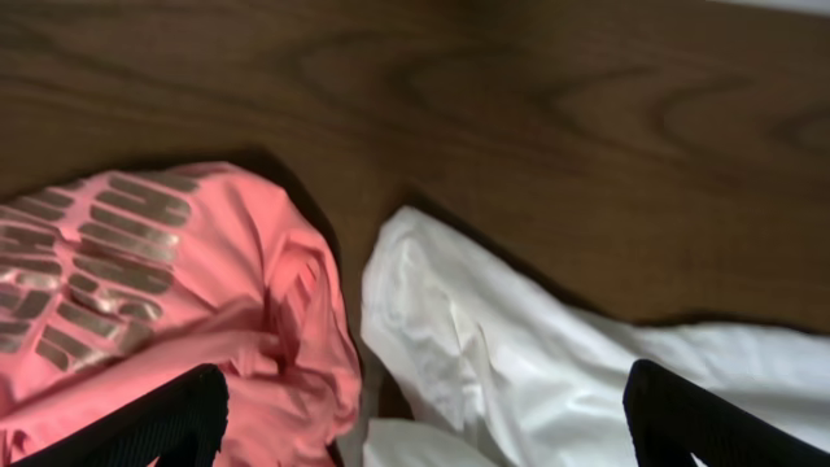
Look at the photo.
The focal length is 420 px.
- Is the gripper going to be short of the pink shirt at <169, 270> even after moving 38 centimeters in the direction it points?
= No
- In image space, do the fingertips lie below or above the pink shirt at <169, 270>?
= Below
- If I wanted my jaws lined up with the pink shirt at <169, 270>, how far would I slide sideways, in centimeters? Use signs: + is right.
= -15.4
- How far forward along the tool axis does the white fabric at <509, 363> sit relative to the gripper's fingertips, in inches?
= 5.9
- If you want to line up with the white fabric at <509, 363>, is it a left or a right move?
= right
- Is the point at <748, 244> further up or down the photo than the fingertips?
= Up
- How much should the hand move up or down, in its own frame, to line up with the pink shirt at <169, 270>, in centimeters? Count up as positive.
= -6.2
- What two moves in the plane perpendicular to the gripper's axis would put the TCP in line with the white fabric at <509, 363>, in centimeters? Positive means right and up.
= 6.3, -13.5
